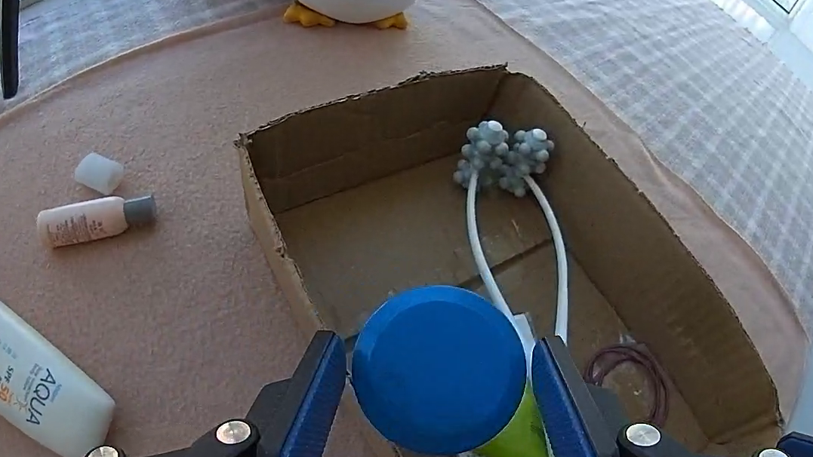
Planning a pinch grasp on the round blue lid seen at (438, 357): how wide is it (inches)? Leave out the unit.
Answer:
1.8
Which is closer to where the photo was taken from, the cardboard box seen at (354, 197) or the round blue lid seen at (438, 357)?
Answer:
round blue lid
